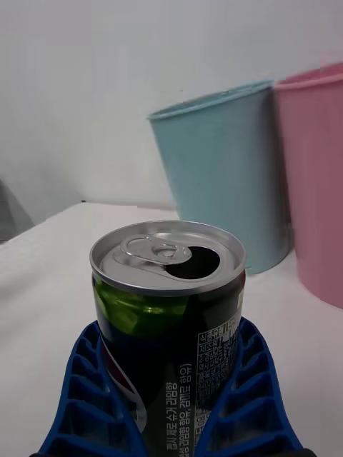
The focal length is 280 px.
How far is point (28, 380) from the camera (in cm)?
31.7
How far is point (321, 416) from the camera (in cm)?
20.9
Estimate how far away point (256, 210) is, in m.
0.328
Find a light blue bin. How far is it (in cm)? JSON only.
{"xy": [228, 161], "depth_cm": 29.8}
